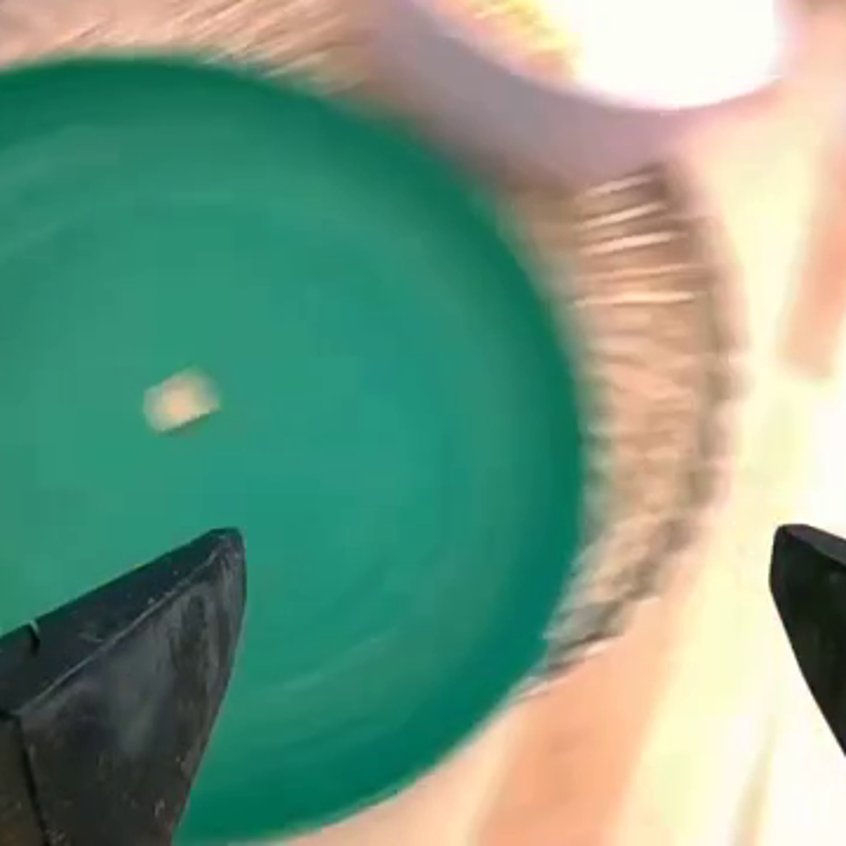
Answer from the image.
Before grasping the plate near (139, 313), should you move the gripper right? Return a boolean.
false
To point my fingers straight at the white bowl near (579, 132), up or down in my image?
up
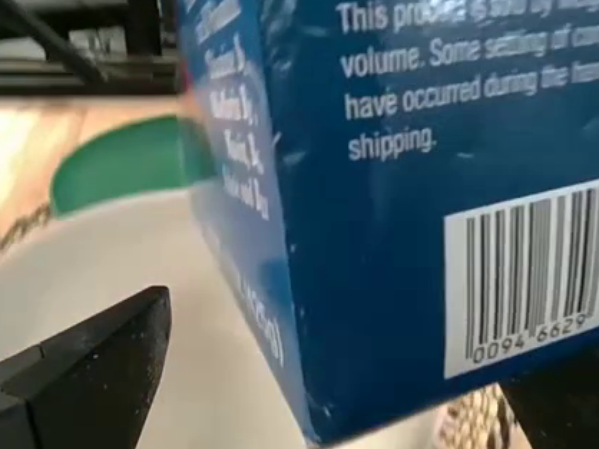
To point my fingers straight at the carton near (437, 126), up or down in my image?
up
